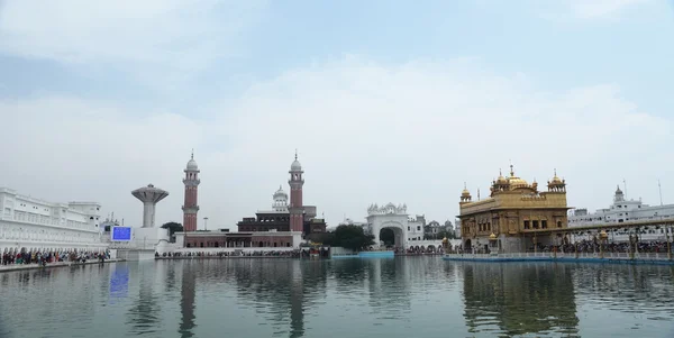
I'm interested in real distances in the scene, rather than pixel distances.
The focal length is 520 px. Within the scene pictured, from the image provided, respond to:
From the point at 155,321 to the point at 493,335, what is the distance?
8.35 meters

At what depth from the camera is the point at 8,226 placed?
42531mm

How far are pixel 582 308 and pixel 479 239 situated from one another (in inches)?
1763

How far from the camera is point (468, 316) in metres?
13.9

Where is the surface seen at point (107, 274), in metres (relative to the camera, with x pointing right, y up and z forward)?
(-14.43, -6.63, 32.69)

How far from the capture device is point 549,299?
1653cm

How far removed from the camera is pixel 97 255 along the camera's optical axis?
5666 centimetres

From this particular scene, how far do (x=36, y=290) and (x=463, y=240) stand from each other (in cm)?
5093

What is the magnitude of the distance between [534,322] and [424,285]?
1048cm

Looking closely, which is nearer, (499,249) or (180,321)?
(180,321)

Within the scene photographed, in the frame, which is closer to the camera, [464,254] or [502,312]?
[502,312]

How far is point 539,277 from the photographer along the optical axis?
25031 millimetres

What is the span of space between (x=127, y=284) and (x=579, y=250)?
1434 inches

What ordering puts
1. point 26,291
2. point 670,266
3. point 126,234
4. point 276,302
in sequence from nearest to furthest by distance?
1. point 276,302
2. point 26,291
3. point 670,266
4. point 126,234

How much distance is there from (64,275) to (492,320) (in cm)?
2677

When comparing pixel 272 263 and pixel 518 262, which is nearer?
pixel 518 262

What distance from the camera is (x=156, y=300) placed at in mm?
17953

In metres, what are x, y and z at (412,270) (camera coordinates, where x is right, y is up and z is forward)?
(5.22, -6.96, 35.84)

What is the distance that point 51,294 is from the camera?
757 inches

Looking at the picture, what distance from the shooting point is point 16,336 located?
11.4m

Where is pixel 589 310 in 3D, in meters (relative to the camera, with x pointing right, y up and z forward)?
(6.85, -3.84, 14.13)

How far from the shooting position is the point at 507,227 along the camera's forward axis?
52.1 metres

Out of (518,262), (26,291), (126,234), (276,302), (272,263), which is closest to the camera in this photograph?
(276,302)
